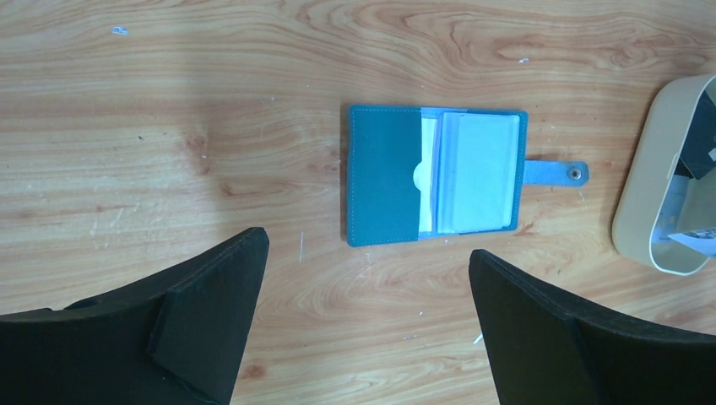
Along the camera's viewing axis, the surface at column 172, row 345 is 9cm out.
Between the surface at column 172, row 345 and the surface at column 398, row 68, the distance is 24cm.
Out of the surface at column 577, row 380 and the surface at column 530, row 202, the one further from the camera is the surface at column 530, row 202.
Straight-line distance, the surface at column 530, row 202 to the surface at column 279, row 35: 25cm.
By my estimate, the surface at column 398, row 68 is 27cm from the camera.
The surface at column 364, row 61 appears at a camera distance of 26cm.
